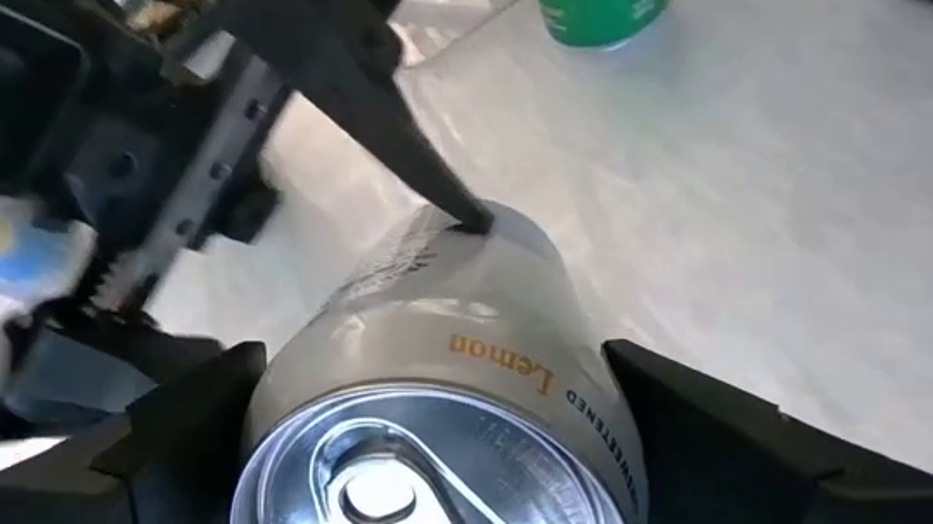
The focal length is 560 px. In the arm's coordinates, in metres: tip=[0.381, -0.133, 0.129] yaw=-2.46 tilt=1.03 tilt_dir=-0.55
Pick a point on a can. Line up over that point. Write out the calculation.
Can: at (443, 464)
Spot straight below the gripper: (440, 369)
Offset right in the picture ~ 0.008 m
Offset up in the picture ~ -0.023 m
Picture right, in the arm's axes = (cos(yaw), sin(yaw)) = (cos(-2.46), sin(-2.46)) = (-0.777, -0.630)
Picture up, in the arm's axes = (-sin(yaw), cos(yaw)) = (0.630, -0.777)
Move = offset right * picture right + offset up * picture up = 0.008 * (-0.777, -0.630) + (-0.023) * (0.630, -0.777) = (-0.021, 0.013) m
Goal = tip + move = (0.381, -0.133) + (-0.021, 0.013) = (0.360, -0.120) m
Length of the move = sqrt((-0.021)**2 + 0.013**2) = 0.025 m
Lined up before the move (within 0.02 m)? 0.025 >= 0.02, so no
